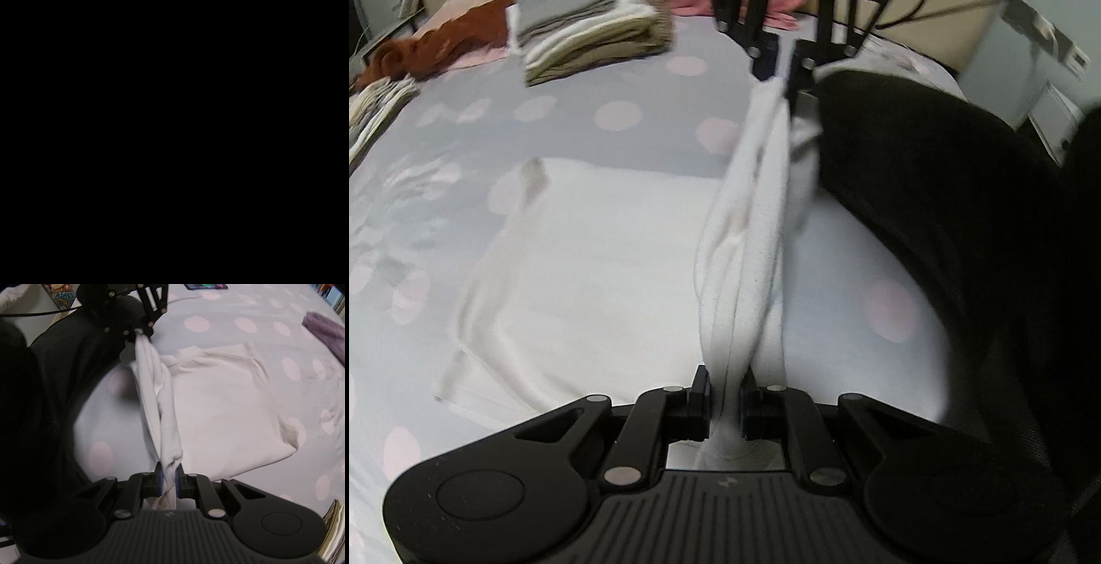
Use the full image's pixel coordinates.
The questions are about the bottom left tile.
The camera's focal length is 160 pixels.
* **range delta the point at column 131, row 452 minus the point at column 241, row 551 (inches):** 11
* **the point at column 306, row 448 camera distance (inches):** 10
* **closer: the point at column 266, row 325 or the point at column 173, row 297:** point at column 266, row 325
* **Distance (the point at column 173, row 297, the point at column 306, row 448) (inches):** 23
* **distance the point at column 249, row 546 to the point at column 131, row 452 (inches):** 11
